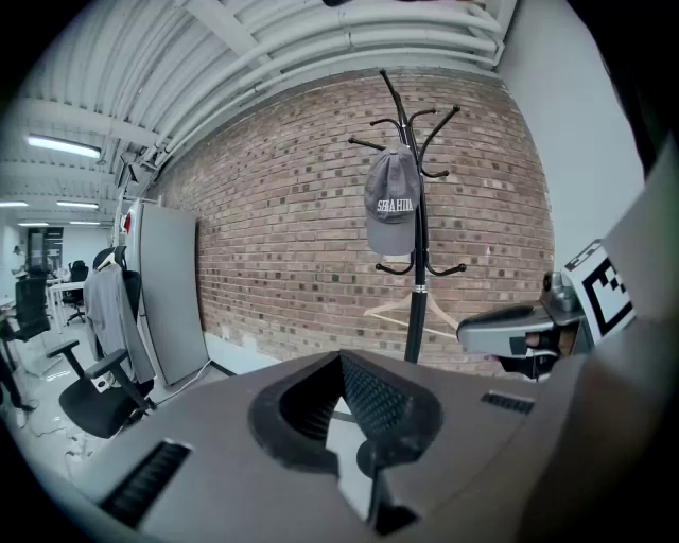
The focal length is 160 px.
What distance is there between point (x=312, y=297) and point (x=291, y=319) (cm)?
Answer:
24.9
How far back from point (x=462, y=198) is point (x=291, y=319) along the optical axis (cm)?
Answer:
39.4
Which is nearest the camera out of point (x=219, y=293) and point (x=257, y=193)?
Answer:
point (x=257, y=193)
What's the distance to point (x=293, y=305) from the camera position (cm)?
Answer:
103.2
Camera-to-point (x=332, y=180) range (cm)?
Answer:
87.1
